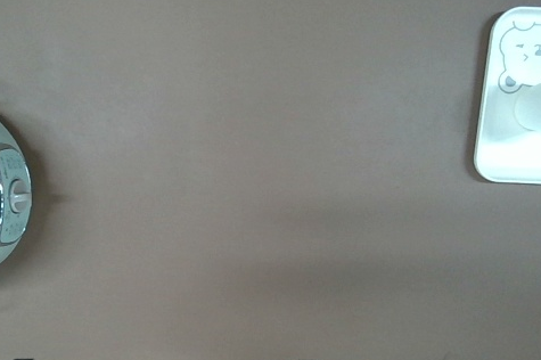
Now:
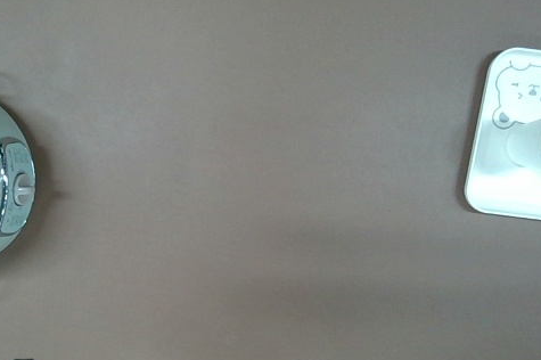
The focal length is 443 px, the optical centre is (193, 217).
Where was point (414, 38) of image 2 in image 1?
[410, 6]
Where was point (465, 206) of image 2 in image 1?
[475, 177]
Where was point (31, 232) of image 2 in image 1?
[32, 239]
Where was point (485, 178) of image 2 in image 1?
[495, 145]
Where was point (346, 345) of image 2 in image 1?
[363, 329]
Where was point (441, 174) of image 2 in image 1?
[448, 146]
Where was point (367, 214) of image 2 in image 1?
[374, 193]
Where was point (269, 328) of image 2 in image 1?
[282, 317]
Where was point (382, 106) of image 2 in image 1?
[382, 80]
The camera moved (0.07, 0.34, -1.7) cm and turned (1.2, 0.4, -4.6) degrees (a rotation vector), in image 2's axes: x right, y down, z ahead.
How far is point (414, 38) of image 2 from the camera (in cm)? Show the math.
Match in image 1: (410, 6)
Lens distortion: small
Corrected for the turn = (410, 6) rotated by (-1.2, -0.4, 4.6) degrees = (420, 36)
Parallax in x = 420 - 414 = 6 px, too small to triangulate
Depth by eye ~ 58.9 cm
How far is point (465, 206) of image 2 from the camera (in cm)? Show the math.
Match in image 1: (475, 177)
Lens distortion: small
Corrected for the turn = (475, 177) rotated by (-1.2, -0.4, 4.6) degrees = (472, 209)
Parallax in x = 472 - 465 = 7 px, too small to triangulate
Depth by eye ~ 61.3 cm
